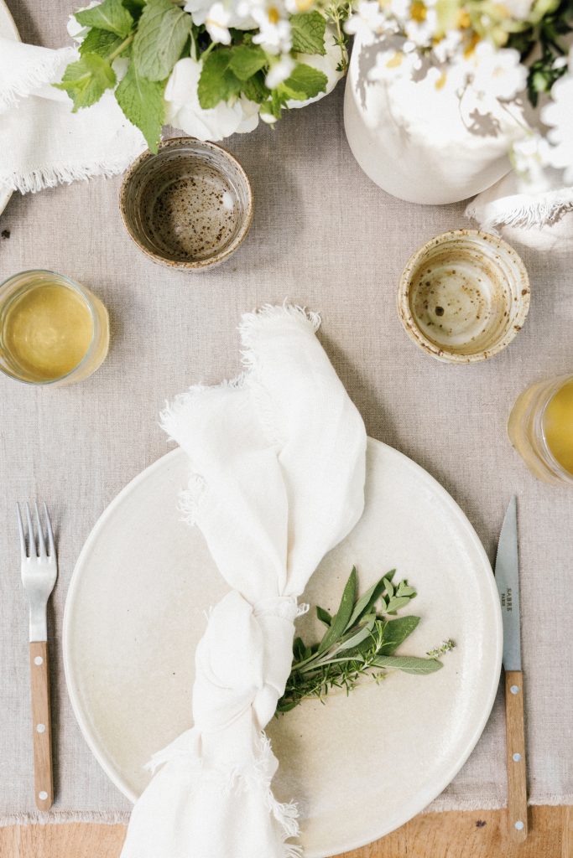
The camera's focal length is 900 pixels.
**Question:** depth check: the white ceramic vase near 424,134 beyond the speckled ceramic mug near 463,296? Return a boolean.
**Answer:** False

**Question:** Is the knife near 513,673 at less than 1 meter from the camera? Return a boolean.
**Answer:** True

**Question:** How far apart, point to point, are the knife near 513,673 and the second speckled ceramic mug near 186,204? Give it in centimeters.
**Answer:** It comes to 37 centimeters.

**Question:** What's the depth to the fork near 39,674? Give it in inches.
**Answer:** 23 inches, roughly.

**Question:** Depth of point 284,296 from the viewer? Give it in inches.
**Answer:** Around 23 inches.

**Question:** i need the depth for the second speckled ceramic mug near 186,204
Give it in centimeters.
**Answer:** I'd say 58 centimeters.

